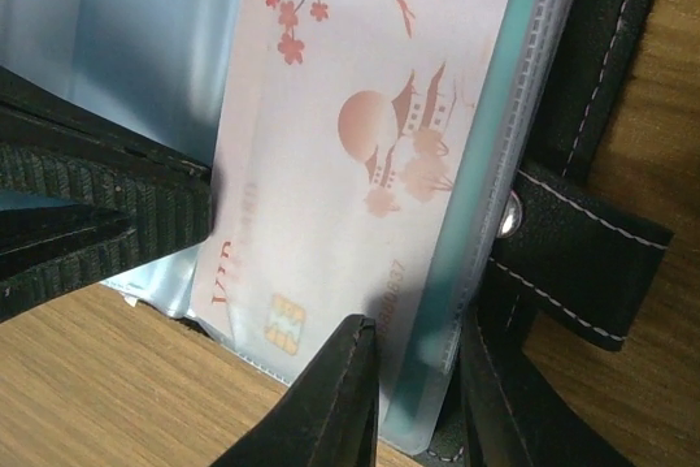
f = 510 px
> quick check: the black card holder near (581,259) left or right of the tool tip
A: left
B: right
B: right
